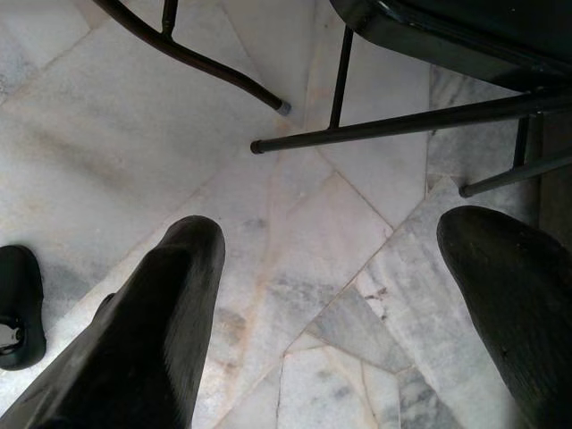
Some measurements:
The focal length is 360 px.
| camera depth of the spot at pixel <302, 93> (cm) | 66.7 |
| range to the spot at pixel <261, 36> (cm) | 65.0 |
| d(the spot at pixel <451, 390>, the spot at pixel <302, 93>) (cm) | 64.5 |
| sensor-to-spot at pixel <313, 107> distance (cm) | 67.1 |
| distance from the spot at pixel <315, 354> to the spot at pixel <313, 107> (cm) | 45.3 |
| range the spot at pixel <261, 36> to the spot at pixel <517, 391> (cm) | 68.0 |
| deeper of the spot at pixel <494, 304> and the spot at pixel <451, 390> | spot at pixel <451, 390> |
| which farther the spot at pixel <315, 354> vs the spot at pixel <517, 391> | spot at pixel <315, 354> |
